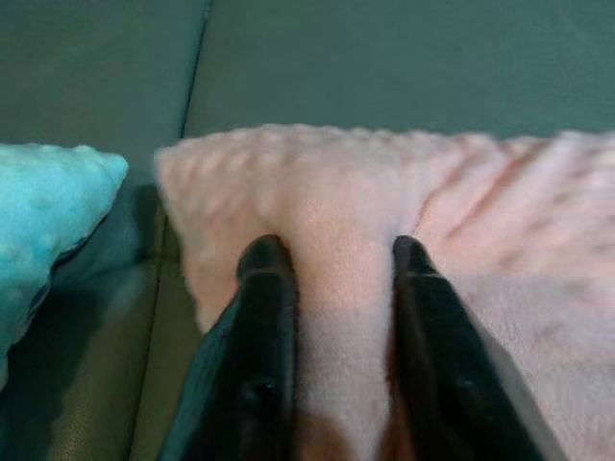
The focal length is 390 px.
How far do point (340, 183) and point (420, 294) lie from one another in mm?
33

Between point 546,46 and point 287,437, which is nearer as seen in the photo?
point 287,437

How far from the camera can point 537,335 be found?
0.095 m

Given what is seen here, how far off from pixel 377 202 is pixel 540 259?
5.5 centimetres

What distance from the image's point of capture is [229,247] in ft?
0.398

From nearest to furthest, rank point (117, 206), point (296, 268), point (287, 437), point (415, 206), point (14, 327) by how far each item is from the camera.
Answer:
point (287, 437) < point (296, 268) < point (415, 206) < point (14, 327) < point (117, 206)

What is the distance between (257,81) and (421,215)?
22.6 centimetres

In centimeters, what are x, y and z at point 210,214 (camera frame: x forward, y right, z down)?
(13.6, -3.5, -0.6)

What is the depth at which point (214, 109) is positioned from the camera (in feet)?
0.973

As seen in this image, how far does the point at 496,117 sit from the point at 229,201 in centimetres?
23.1

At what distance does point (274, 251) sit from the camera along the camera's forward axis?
0.084 metres

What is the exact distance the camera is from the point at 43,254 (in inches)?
7.78

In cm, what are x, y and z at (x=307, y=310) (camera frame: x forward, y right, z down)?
(7.3, -0.1, 1.5)

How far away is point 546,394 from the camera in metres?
0.084

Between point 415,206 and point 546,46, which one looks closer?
point 415,206

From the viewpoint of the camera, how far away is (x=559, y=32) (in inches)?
12.05

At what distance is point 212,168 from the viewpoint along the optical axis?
0.145 meters

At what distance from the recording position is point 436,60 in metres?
0.301

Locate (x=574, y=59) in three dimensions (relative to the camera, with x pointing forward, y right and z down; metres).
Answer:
(0.295, 0.200, -0.132)

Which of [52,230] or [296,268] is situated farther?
[52,230]

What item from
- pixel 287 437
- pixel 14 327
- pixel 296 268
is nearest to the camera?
pixel 287 437

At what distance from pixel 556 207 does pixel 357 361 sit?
0.099 m

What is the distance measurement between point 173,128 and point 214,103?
0.040 meters
